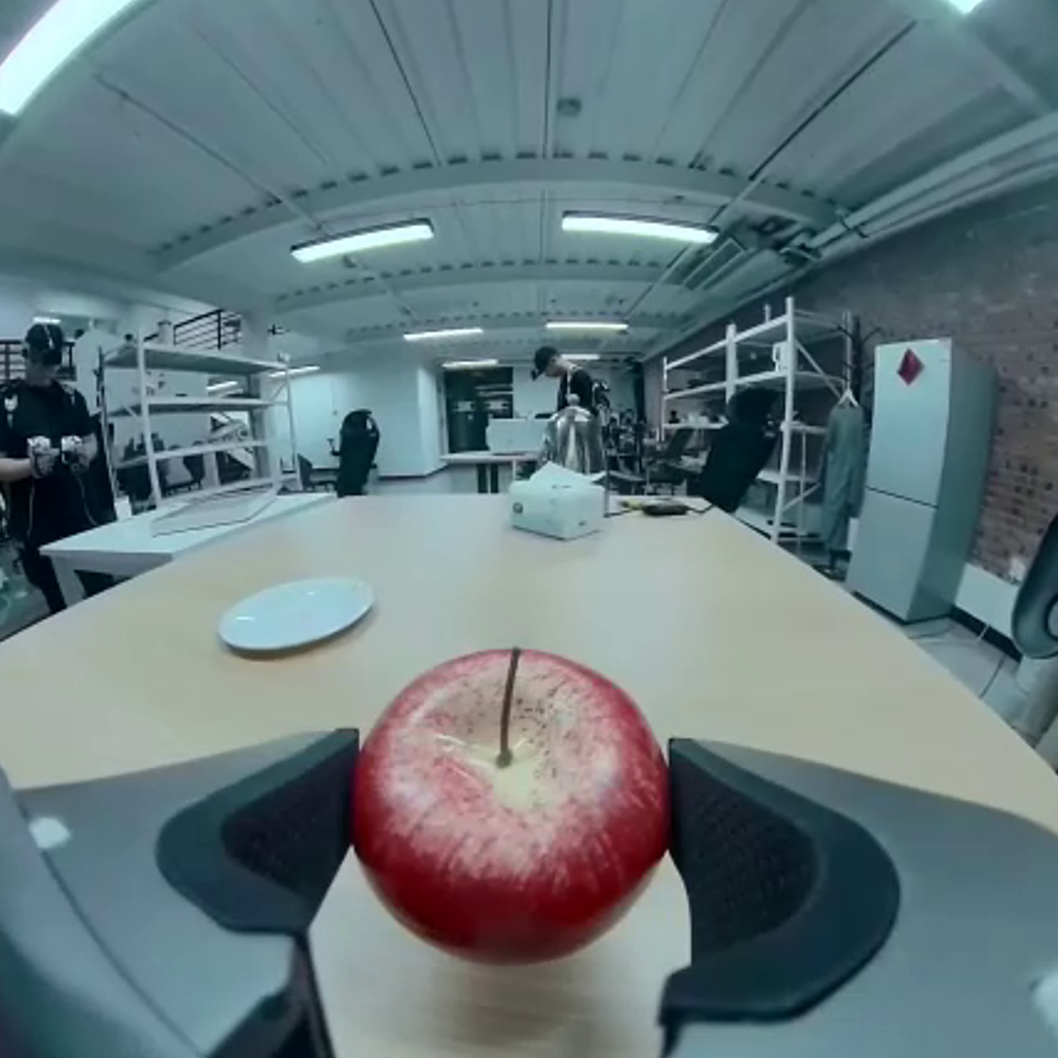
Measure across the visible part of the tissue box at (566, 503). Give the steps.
Physical span ≈ 16.0 cm
Endpoints: (509, 489), (602, 513)
Apparent span = √((602 - 509)² + (513 - 489)²) = 96 px
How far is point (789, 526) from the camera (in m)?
2.62
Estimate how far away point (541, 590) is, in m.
0.40
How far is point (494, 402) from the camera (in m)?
4.88
